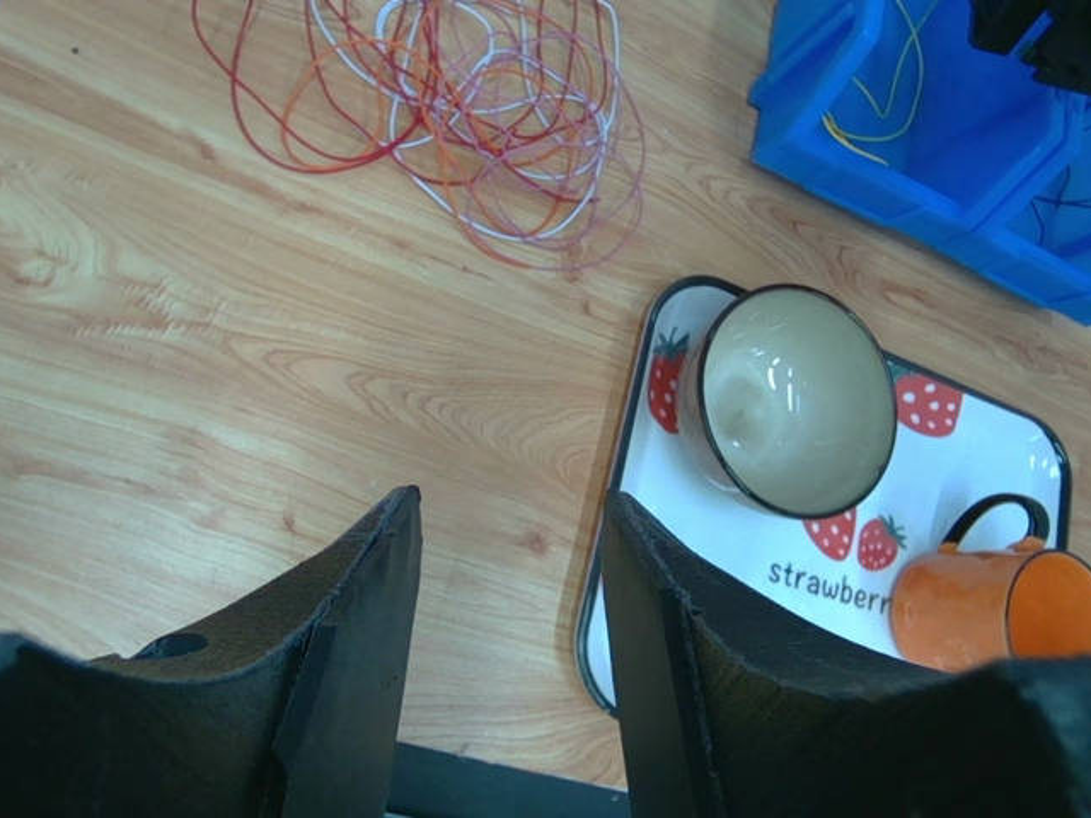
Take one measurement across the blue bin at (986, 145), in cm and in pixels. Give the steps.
Physical size: about 19.2 cm
Edge pixels: (770, 51), (1061, 169)
Size in the image = sqrt((1061 - 770)^2 + (169 - 51)^2) = 314 px
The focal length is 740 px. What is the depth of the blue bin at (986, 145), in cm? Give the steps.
Distance from the camera = focal length * physical size / size in the image = 740 * 19.2 / 314 = 45.2 cm
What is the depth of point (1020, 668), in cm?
3.2
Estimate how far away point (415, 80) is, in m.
0.425
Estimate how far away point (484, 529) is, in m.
0.400
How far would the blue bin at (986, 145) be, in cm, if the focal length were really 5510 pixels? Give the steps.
Distance from the camera = focal length * physical size / size in the image = 5510 * 19.2 / 314 = 336.9 cm
